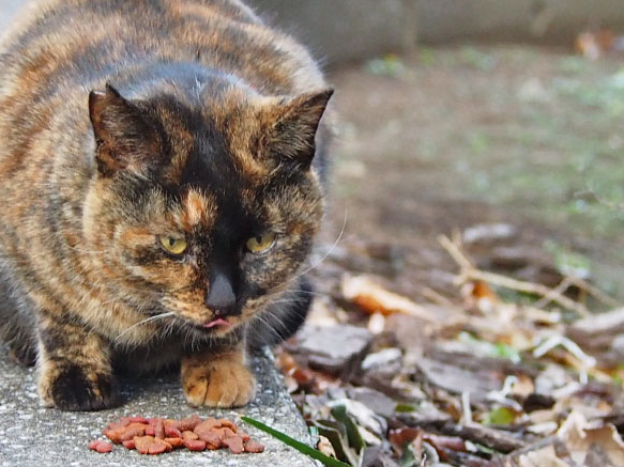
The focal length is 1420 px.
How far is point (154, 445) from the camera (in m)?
2.36
